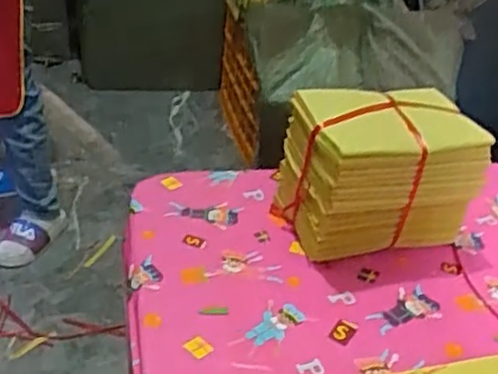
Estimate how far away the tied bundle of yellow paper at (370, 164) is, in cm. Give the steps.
Endpoints: (278, 171), (487, 171)
Actual size: about 21.3 cm
Size in the image = 487 - 278 = 209 px
Focal length: about 700 px
Depth = focal length * actual size / size in the image = 700 * 21.3 / 209 = 71.3 cm
